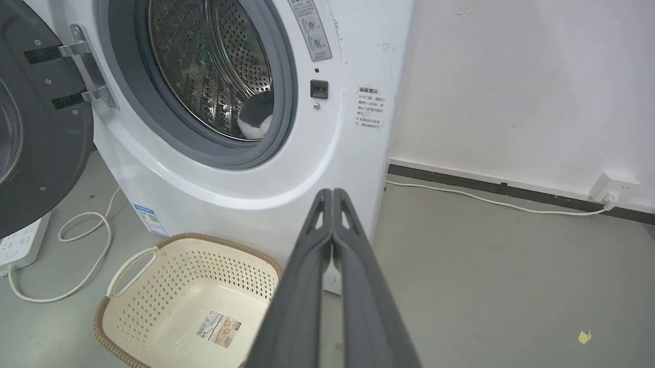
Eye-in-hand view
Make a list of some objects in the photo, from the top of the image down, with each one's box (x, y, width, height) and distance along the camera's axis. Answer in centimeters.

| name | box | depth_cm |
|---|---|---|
| white washing machine | [0, 0, 413, 264] | 59.2 |
| gray and white cloth | [237, 91, 37, 49] | 58.4 |
| beige plastic laundry basket | [94, 234, 187, 134] | 58.1 |

